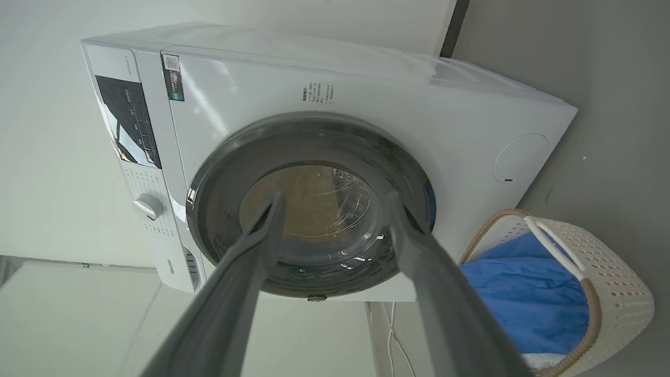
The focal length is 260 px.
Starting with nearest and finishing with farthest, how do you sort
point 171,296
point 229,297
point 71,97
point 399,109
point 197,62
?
point 229,297, point 197,62, point 399,109, point 71,97, point 171,296

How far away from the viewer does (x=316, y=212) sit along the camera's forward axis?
1.970 feet

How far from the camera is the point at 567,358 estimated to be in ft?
1.104

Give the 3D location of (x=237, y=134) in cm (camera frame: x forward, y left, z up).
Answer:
(40.0, 14.6, 7.8)

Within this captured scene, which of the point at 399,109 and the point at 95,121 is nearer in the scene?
the point at 399,109

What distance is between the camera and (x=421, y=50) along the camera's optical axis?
924mm

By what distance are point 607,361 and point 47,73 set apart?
1.653m

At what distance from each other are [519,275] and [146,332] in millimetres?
1425

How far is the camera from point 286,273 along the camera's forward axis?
2.085ft

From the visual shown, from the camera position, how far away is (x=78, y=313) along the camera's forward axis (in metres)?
1.149

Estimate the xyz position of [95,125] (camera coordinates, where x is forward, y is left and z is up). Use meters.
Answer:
(0.968, 0.907, 0.226)

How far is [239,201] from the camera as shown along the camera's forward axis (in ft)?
1.628

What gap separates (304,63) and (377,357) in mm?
1444

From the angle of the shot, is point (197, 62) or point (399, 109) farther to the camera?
point (399, 109)

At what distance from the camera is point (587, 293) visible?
1.003 feet

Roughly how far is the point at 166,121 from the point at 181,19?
0.618 meters

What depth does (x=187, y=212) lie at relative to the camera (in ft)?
1.542

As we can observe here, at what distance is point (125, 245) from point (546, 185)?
175.4cm

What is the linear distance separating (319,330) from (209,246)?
1.087 metres

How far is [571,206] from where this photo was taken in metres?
0.485

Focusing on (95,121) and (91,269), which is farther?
(91,269)

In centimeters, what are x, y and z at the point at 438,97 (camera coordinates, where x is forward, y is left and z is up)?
(41.9, -17.2, 14.2)

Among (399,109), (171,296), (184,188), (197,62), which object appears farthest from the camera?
(171,296)
